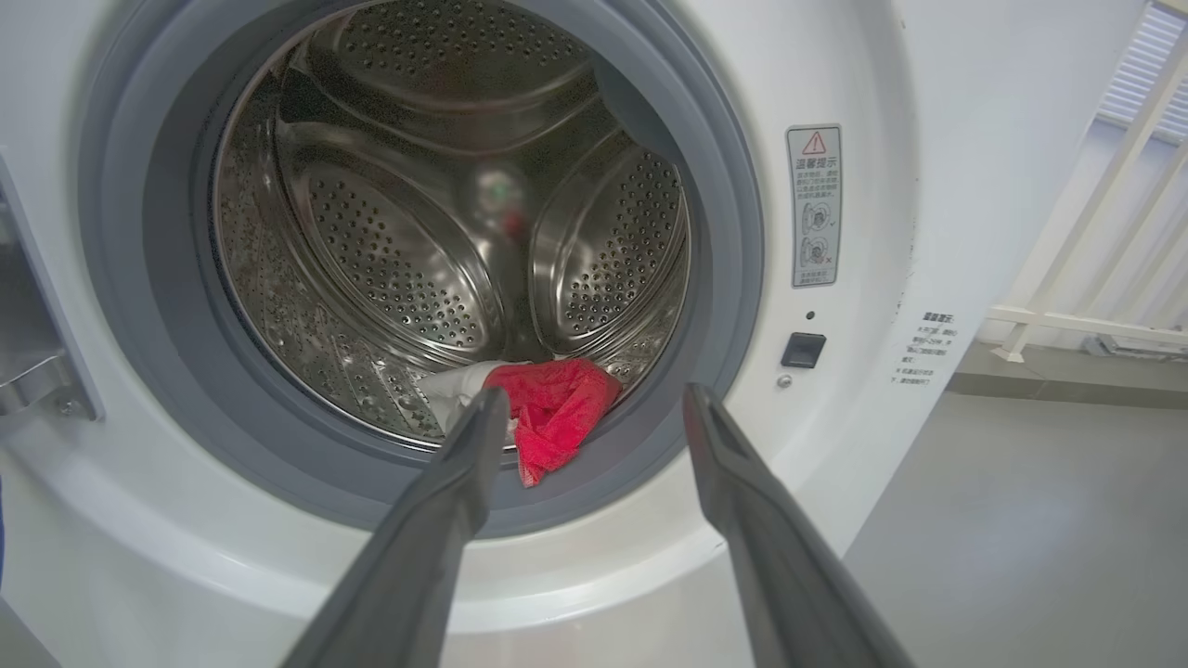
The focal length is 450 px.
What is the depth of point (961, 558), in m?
0.721
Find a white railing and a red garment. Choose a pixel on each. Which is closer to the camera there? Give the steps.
White railing: pixel (1028, 316), depth ≈ 132.0 cm
Red garment: pixel (562, 392), depth ≈ 31.8 cm
Compare the depths: 31.8 < 132.0
Closer to the camera: red garment
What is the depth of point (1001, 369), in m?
1.257
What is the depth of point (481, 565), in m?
0.318
